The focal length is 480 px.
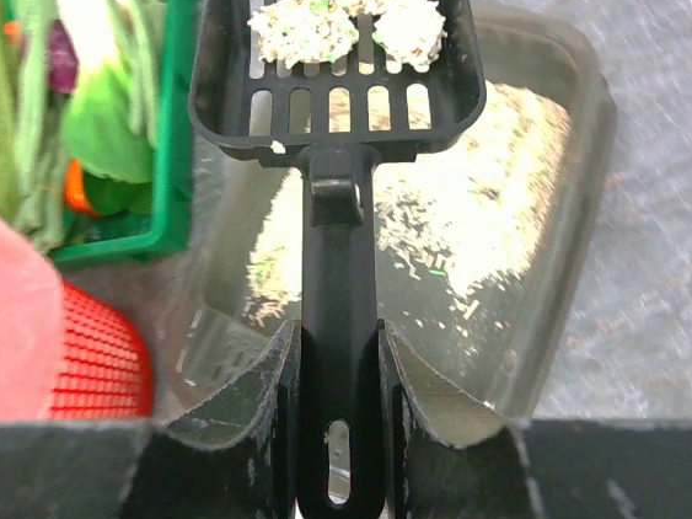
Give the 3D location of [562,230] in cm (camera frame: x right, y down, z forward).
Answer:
(13.2, -1.8, 29.2)

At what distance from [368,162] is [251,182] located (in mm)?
245

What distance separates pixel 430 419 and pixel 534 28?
0.32m

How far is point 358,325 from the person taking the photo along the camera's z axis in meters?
0.13

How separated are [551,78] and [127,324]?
0.41m

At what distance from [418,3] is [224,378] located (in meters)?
0.26

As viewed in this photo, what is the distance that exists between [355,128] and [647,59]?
1.208 feet

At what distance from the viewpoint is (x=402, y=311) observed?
390 mm

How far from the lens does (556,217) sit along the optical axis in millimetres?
296

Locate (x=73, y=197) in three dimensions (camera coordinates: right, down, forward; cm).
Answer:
(-24.9, -5.7, 43.8)

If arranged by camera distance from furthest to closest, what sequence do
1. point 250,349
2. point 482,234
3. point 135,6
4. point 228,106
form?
point 135,6, point 482,234, point 250,349, point 228,106

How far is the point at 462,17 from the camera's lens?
7.00 inches

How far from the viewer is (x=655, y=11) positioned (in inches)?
16.58

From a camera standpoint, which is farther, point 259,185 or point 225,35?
point 259,185

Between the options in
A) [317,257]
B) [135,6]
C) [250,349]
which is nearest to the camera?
[317,257]

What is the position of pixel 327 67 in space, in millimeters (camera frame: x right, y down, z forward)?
(-7, -77, 193)

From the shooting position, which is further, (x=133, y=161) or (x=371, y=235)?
(x=133, y=161)

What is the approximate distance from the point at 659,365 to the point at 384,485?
1.027ft

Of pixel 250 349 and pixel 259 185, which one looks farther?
pixel 259 185

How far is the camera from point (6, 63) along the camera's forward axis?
460 mm

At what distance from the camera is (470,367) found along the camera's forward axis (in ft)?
1.20

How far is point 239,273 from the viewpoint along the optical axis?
16.41 inches

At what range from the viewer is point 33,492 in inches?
1.21
